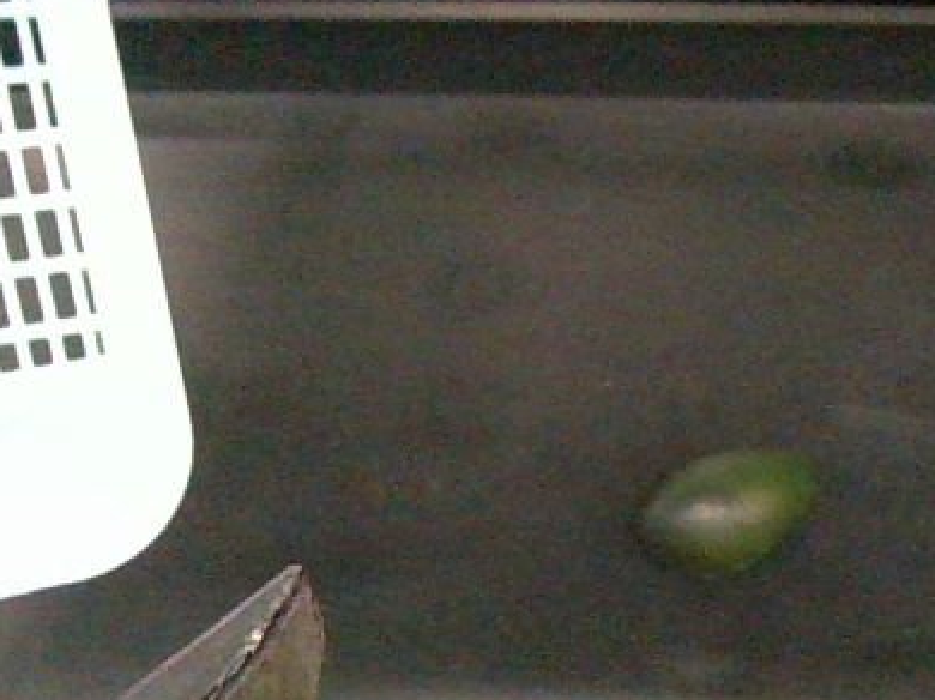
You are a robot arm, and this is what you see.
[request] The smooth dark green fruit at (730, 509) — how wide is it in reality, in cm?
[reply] 7.7
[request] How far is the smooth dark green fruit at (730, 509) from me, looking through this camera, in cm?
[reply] 45.6
